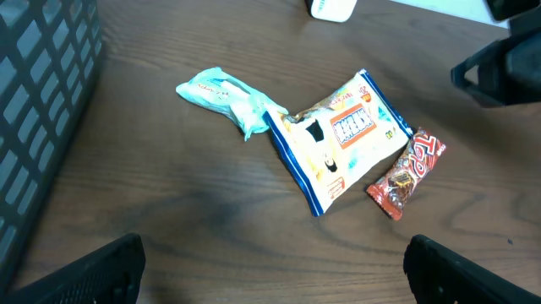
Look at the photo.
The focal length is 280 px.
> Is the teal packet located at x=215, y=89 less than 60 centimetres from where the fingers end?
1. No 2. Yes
2.
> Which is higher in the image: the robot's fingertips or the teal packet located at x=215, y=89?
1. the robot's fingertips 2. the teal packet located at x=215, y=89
2.
